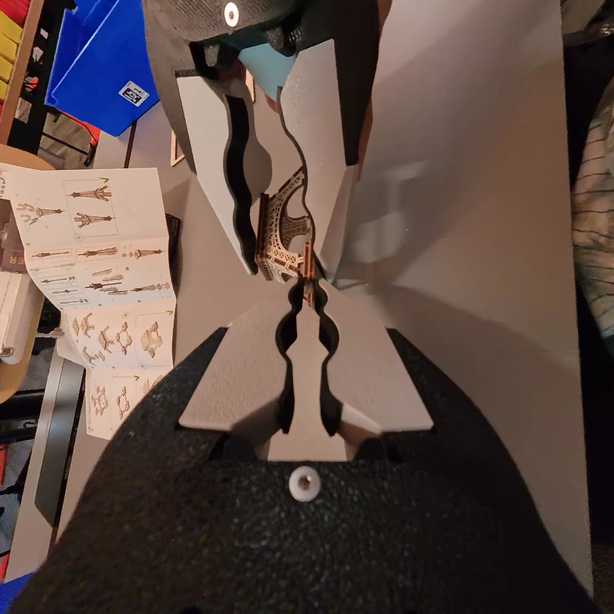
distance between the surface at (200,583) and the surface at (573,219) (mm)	249
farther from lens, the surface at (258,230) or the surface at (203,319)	surface at (203,319)
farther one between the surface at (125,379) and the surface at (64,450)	surface at (64,450)
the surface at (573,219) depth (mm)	167
